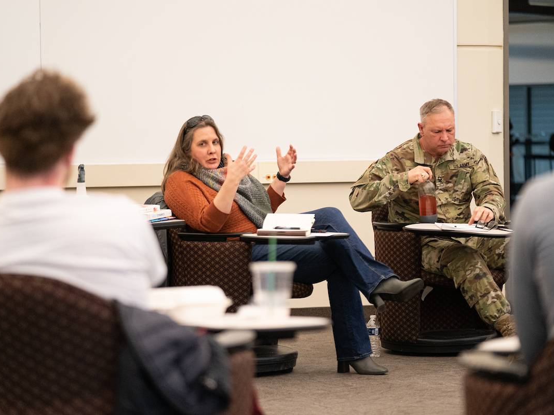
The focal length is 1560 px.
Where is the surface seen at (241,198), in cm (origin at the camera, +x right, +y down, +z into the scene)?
(-17, -5, 773)

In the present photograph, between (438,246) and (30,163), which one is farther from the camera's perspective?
(438,246)

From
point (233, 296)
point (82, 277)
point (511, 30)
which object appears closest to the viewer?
point (82, 277)

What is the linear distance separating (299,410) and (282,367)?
1369mm

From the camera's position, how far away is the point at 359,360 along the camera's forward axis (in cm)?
735

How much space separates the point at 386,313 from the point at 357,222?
243 centimetres

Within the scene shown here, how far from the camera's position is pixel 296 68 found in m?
10.3

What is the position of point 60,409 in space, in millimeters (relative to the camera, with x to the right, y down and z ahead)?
(-384, 358, 2771)

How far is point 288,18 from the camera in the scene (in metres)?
10.3

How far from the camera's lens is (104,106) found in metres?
9.76

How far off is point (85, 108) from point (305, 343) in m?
6.26

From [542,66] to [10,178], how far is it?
944 inches

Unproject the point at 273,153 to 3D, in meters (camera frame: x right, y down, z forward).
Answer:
(-0.02, -0.35, 10.15)

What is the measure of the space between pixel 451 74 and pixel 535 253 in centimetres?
804

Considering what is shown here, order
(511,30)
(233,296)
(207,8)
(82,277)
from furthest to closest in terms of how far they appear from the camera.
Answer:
1. (511,30)
2. (207,8)
3. (233,296)
4. (82,277)

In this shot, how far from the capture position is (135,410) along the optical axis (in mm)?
2696

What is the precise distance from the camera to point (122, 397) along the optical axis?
107 inches

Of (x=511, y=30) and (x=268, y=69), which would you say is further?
(x=511, y=30)

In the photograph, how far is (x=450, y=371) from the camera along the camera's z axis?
24.2 ft

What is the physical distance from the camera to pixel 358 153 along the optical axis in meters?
10.5

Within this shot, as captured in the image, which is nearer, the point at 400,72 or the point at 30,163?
the point at 30,163

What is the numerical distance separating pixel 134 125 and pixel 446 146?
2.36m

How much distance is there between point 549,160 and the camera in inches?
1016
